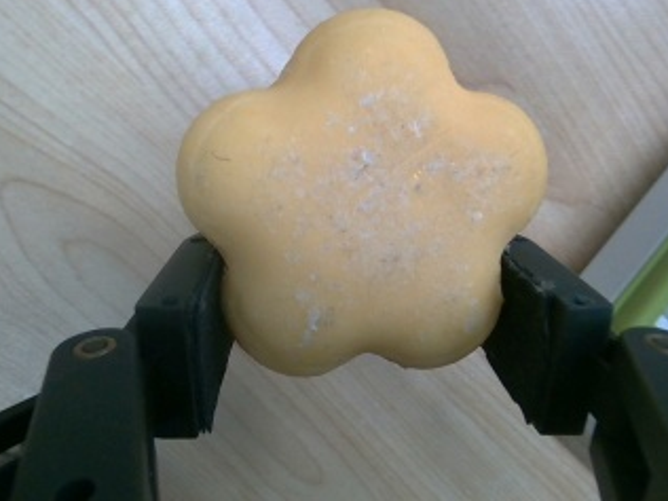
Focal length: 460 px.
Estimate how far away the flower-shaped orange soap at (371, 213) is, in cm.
7.7
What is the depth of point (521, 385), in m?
0.079
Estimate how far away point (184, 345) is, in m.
0.067
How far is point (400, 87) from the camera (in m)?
0.069
